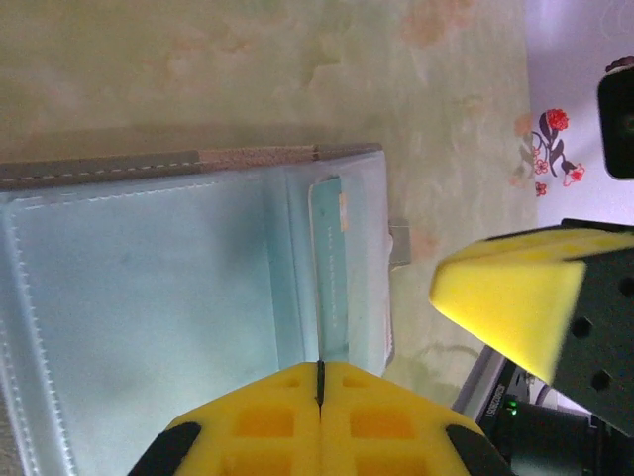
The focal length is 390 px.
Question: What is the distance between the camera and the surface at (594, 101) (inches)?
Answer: 18.9 in

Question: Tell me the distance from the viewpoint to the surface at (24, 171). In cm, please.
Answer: 7.7 cm

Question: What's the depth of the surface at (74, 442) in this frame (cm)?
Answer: 7.9 cm

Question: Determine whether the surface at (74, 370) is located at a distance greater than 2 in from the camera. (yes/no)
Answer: yes

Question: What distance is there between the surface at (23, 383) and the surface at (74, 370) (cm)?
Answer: 0.9 cm

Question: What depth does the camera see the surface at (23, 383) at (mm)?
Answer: 73 mm

